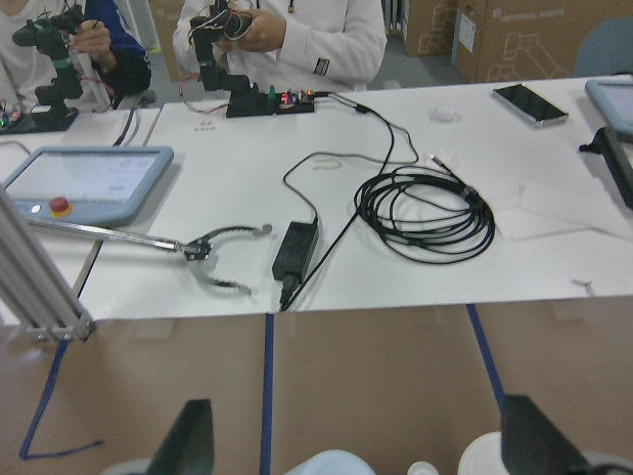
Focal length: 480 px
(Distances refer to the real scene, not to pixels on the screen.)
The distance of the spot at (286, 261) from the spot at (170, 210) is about 27.3 centimeters.
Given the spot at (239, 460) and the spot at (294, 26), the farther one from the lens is the spot at (294, 26).
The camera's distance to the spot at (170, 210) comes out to 84.0 centimeters.
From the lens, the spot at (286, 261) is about 69.2 centimeters away.
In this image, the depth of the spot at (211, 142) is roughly 99.0 centimeters.
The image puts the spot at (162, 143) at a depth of 99.9 centimeters.
